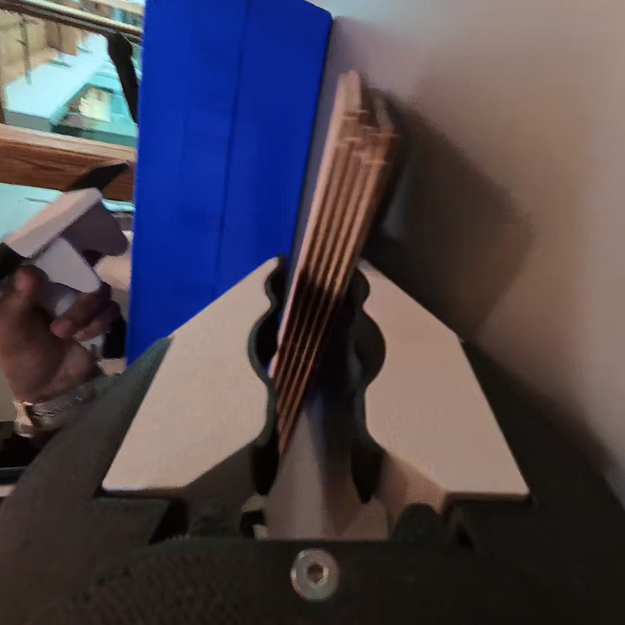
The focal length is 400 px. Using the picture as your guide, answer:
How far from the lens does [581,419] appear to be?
3.47 inches

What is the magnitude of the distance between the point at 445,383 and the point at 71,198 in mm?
252

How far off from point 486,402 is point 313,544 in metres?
0.04

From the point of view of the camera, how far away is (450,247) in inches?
5.12

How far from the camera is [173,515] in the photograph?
0.06 m

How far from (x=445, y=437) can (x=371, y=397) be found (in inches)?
0.60

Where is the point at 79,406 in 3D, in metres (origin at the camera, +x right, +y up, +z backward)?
(-0.193, -0.077, -0.345)

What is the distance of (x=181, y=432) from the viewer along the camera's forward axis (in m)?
0.07

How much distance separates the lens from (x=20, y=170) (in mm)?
1542

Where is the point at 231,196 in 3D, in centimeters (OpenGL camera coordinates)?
(-5.1, 7.5, -25.7)

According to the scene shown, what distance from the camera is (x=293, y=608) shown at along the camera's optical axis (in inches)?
1.91

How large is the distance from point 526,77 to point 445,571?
11.6 cm

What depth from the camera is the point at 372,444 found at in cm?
7.2

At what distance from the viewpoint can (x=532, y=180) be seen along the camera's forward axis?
10.1 centimetres

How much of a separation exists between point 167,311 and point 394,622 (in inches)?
9.47

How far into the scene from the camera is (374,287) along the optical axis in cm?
11.3

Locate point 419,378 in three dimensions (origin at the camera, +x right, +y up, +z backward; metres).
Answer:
(0.022, -0.013, -0.084)
